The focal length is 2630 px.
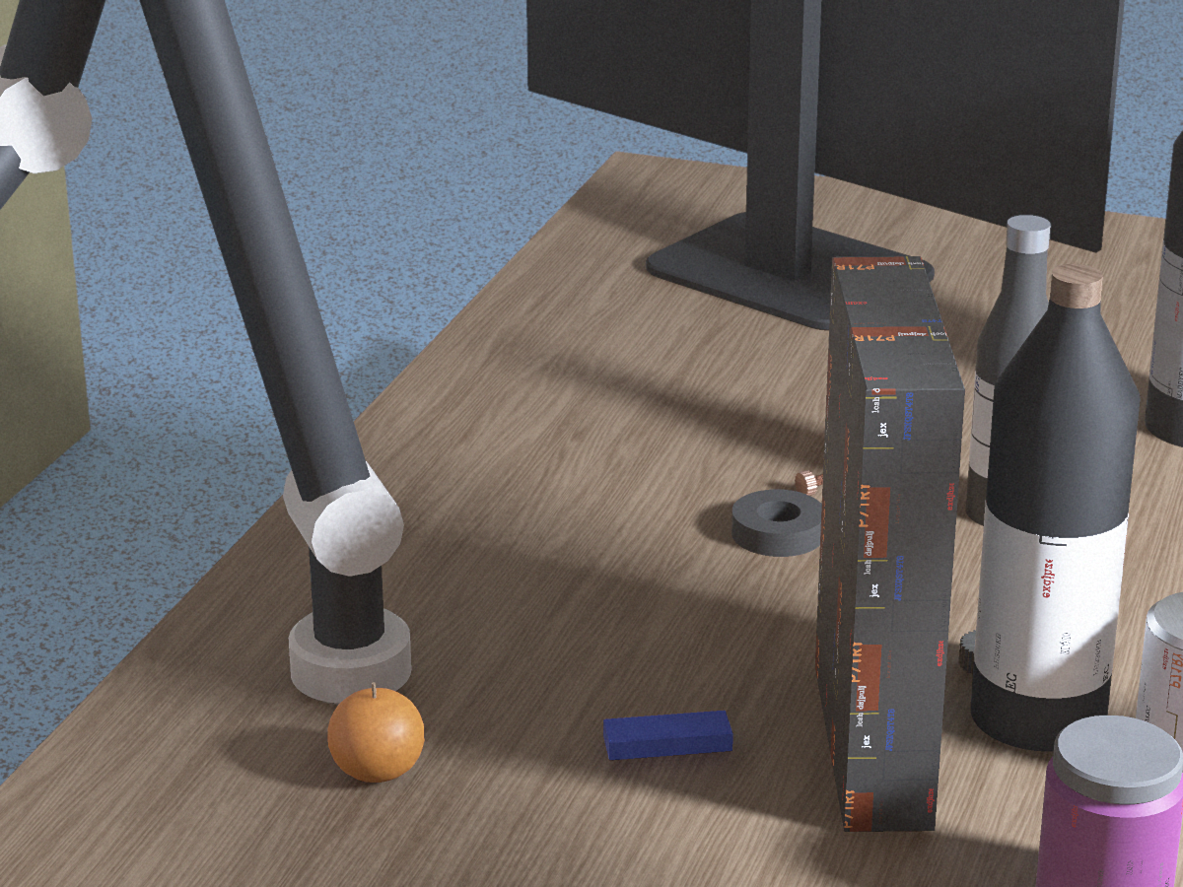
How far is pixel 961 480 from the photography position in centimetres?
200.2

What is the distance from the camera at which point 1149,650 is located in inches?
63.20

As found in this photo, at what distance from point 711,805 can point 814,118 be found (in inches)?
32.47

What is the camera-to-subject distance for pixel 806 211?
7.537ft

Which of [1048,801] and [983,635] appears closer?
[1048,801]

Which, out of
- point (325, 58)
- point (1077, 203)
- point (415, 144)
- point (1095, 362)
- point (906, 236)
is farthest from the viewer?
point (325, 58)

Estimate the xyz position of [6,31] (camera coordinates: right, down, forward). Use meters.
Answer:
(-0.818, -0.577, 3.679)

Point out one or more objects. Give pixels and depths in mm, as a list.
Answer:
- box (886, 540): 1503 mm

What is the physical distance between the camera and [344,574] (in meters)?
1.680

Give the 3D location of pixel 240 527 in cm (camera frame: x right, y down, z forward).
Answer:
(-50.9, 12.2, 381.2)

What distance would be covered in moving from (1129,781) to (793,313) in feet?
2.837

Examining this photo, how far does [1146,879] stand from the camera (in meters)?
1.480

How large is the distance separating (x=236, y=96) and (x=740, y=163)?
11.941 ft

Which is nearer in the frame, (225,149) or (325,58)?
(225,149)

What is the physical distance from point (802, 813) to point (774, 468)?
45.7 centimetres

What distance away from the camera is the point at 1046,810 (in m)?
1.497

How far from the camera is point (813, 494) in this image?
1975 millimetres

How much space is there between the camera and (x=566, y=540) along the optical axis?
75.57 inches
